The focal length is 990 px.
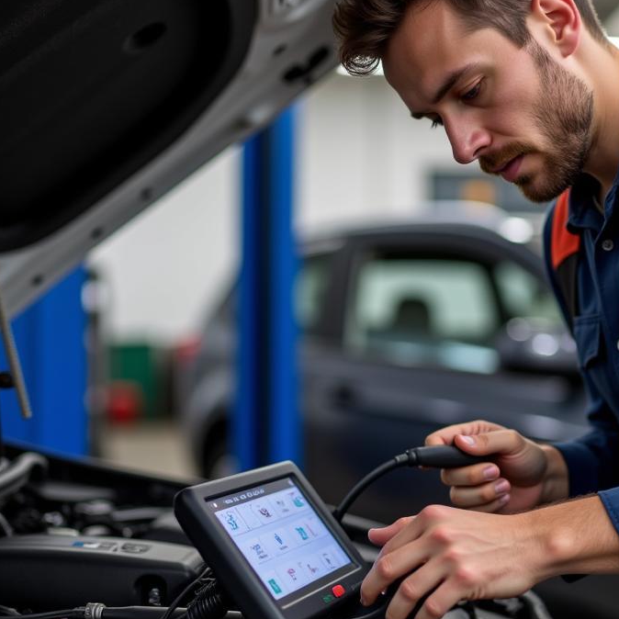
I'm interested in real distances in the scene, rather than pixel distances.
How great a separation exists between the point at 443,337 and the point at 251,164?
100cm

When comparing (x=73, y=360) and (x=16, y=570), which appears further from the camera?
(x=73, y=360)

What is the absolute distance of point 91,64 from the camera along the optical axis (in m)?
1.44

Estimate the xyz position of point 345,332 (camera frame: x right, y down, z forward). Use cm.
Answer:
(14, 9, 388)

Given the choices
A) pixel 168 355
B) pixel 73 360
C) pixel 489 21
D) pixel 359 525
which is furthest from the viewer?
pixel 168 355

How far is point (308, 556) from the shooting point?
1174 millimetres

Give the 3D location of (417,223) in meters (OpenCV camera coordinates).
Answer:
(0.42, -0.33, 3.84)

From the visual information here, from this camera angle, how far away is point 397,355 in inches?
146

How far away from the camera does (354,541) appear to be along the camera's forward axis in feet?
5.26

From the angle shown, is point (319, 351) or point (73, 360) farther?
point (319, 351)

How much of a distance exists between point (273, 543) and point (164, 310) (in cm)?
1089

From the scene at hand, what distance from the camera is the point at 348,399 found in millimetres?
3665

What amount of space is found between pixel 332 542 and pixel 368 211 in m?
11.0

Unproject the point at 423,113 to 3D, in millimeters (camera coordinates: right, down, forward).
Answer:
(155, -266, 1346)

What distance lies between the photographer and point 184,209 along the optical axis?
11800 mm

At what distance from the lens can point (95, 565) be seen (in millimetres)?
1316

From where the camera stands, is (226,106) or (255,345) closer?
(226,106)

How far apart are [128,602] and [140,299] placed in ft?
35.1

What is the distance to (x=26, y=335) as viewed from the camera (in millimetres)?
3296

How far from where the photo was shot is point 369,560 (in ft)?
4.54

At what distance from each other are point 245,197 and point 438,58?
2.59 m

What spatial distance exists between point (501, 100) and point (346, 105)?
36.0 ft

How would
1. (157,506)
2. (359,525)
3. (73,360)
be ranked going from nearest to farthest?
(359,525), (157,506), (73,360)
